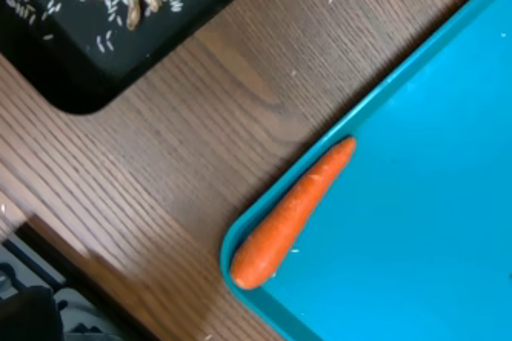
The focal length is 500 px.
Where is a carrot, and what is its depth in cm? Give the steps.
Location: (260, 254)
Edge pixels: (238, 286), (345, 139)
Size in the image = sqrt((345 - 238)^2 + (286 - 139)^2) = 182 px
Actual size ≈ 13.2 cm
Distance = focal length * actual size / size in the image = 500 * 13.2 / 182 = 36.3 cm
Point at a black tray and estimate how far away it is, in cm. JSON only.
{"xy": [76, 74], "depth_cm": 34.2}
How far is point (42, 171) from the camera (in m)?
0.359
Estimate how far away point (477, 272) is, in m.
0.404
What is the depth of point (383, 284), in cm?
40.1
